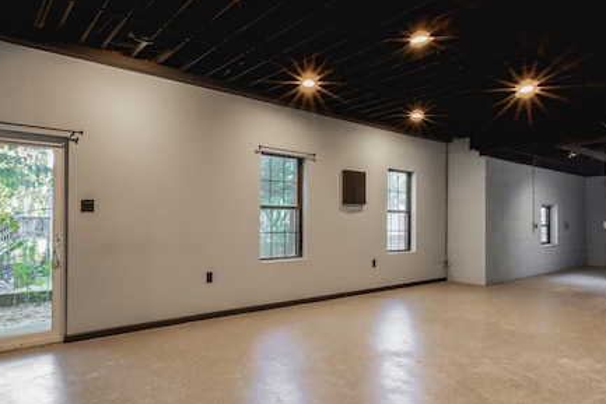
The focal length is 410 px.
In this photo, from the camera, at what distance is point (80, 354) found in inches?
132

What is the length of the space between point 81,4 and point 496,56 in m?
3.79

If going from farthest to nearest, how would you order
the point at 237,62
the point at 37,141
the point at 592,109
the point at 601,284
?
1. the point at 601,284
2. the point at 592,109
3. the point at 237,62
4. the point at 37,141

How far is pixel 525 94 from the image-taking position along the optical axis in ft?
17.6

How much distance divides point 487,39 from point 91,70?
3.76 m

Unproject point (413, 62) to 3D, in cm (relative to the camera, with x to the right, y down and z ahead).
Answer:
(113, -146, 443)

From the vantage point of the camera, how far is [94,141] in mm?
3915

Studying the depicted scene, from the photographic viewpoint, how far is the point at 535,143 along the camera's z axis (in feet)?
22.0

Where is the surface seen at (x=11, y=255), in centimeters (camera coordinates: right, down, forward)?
(-272, 50, 354)

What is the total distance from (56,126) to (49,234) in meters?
1.03

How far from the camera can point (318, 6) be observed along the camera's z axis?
3.24 metres

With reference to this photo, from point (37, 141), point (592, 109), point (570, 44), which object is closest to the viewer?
point (570, 44)

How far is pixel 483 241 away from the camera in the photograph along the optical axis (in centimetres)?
773

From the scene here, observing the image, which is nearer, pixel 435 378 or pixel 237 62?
pixel 435 378

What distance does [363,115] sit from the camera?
654cm

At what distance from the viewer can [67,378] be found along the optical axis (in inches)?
113

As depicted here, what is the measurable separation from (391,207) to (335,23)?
14.3 feet

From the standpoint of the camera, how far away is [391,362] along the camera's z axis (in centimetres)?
344

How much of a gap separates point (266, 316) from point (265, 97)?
2816 mm

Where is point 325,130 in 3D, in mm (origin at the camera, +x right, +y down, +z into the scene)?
(305, -1055, 6156)

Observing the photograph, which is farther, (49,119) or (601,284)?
(601,284)

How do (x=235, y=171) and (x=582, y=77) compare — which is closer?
(x=582, y=77)

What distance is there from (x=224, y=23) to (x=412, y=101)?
3151 millimetres
